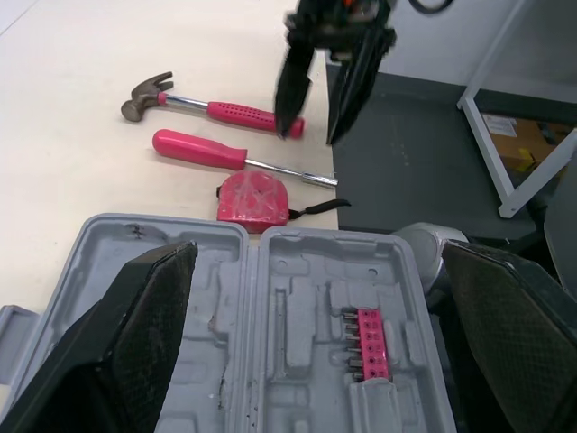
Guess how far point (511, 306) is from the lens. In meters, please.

Its depth is about 0.071 m.

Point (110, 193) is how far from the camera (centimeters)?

Point (110, 193) sits about 29.6 cm away.

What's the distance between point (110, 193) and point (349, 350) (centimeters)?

About 22.7 cm apart.

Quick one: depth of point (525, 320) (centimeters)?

It's about 6.7 cm away.

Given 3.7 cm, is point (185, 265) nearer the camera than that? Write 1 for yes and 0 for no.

0

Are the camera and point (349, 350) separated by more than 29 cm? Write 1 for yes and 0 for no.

0

